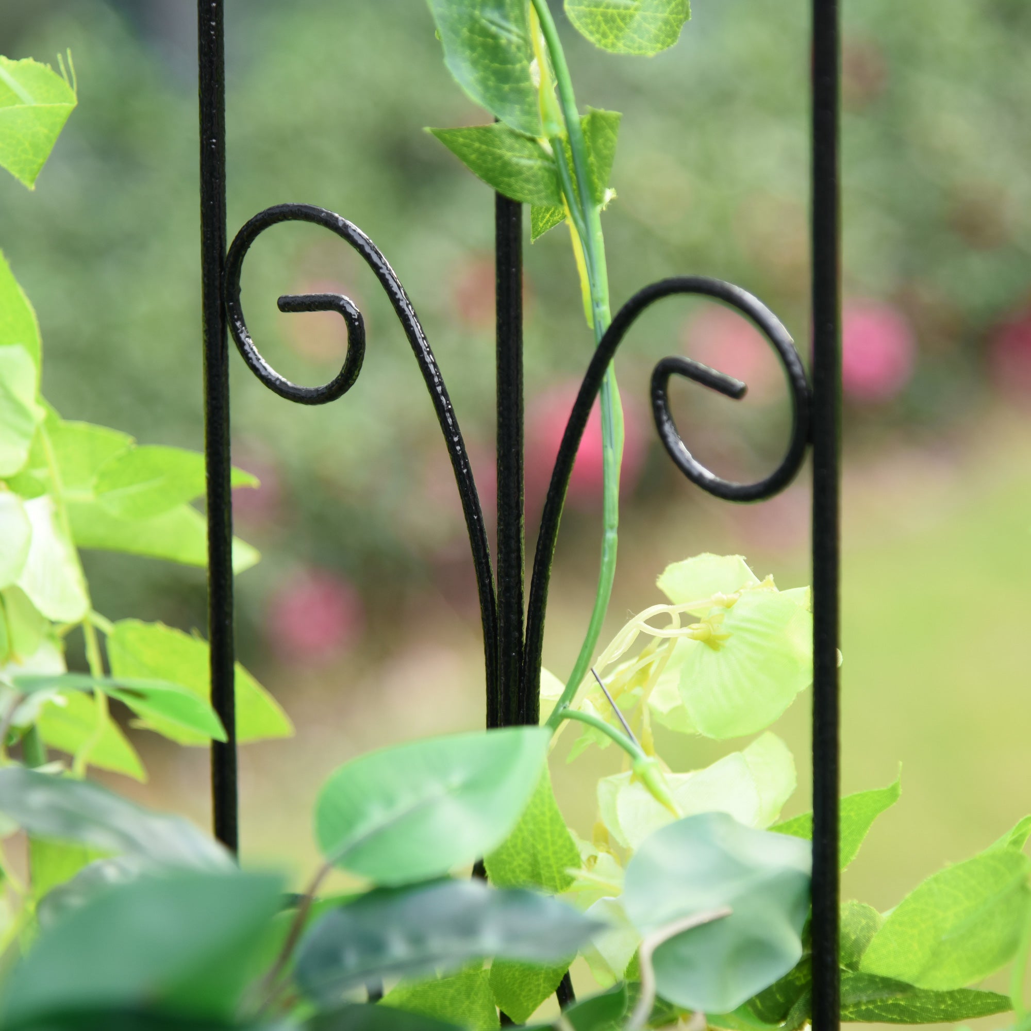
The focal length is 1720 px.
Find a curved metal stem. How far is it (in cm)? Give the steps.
Location: (353, 369)
Edge pixels: (267, 208), (494, 695)
Apparent span = √((494 - 267)² + (695 - 208)²) = 537 px
Physical span ≈ 16.0 cm
Distance = focal length × physical span / apparent span = 1720 × 16.0 / 537 = 51.2 cm
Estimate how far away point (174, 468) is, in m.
0.554
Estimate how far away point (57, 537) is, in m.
0.536
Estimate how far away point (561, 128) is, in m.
0.489
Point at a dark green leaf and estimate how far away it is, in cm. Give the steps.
Location: (433, 933)
Edge pixels: (299, 953), (600, 925)
Apparent span = √((600 - 299)² + (953 - 925)²) = 302 px
Physical span ≈ 6.7 cm
Distance = focal length × physical span / apparent span = 1720 × 6.7 / 302 = 38.2 cm
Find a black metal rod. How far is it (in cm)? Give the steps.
Location: (511, 474)
Edge pixels: (507, 198), (511, 721)
Apparent span = √((511 - 507)² + (721 - 198)²) = 523 px
Physical span ≈ 15.7 cm
Distance = focal length × physical span / apparent span = 1720 × 15.7 / 523 = 51.6 cm
